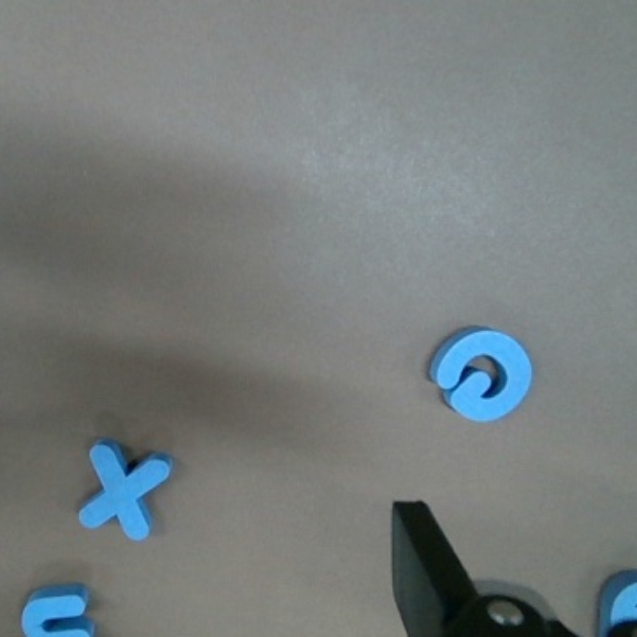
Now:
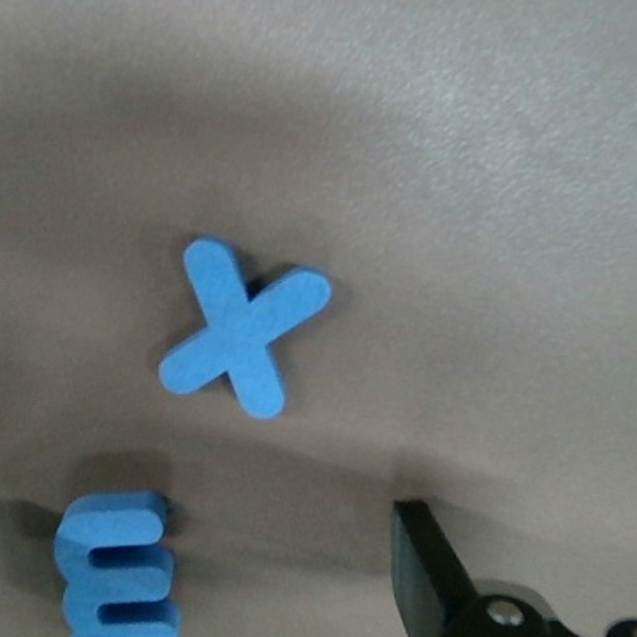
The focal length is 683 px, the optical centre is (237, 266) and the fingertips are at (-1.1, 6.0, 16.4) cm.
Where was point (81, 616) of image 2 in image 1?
out of view
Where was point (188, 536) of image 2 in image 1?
[102, 610]
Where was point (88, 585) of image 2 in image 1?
out of view
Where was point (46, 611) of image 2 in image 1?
out of view
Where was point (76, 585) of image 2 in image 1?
out of view
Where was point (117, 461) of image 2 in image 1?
[57, 566]
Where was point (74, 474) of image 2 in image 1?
[34, 574]
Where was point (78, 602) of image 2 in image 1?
out of view
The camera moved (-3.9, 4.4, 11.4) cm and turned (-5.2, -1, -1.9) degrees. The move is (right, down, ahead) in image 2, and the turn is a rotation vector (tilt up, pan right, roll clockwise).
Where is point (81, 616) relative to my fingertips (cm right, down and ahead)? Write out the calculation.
In image 1: out of view, so can't triangulate
Depth ≈ 14.6 cm
Right of the camera = (x - centre x) · depth / focal length = (81 - 237) · 14.6 / 683 = -3.3 cm
Down from the camera = (y - centre y) · depth / focal length = (616 - 266) · 14.6 / 683 = 7.5 cm
Offset = (right, down, depth) - fingertips = (-3.3, 7.5, 14.6) - (-1.1, 6.0, 16.4) = (-2.2, 1.5, -1.8) cm
Is that point where the fingertips would close? maybe
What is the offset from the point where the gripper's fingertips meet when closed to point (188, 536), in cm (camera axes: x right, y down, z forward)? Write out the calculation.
In image 1: (102, 610)
Lens distortion: small
Without the rotation = (102, 610) rotated by (5.2, 1, 1.9) degrees = (110, 530)
Shift in x = 110 - 188 = -78 px
Pixels from centre = 110 - 237 = -127 px
Depth = (focal length · move right - pixels from centre · move ahead) / shift = (683 · (-3.9) - (-127) · 11.4) / (-78) = (-2663.7 - (-1447.8)) / (-78) = -1215.9 / (-78) = 15.6 cm
Right of the camera = (x - centre x) · depth / focal length = (188 - 237) · 15.6 / 683 = -1.1 cm
Down from the camera = (y - centre y) · depth / focal length = (536 - 266) · 15.6 / 683 = 6.2 cm
Offset = (right, down, depth) - fingertips = (-1.1, 6.2, 15.6) - (-1.1, 6.0, 16.4) = (0.0, 0.2, -0.8) cm
Is that point where the fingertips would close? yes
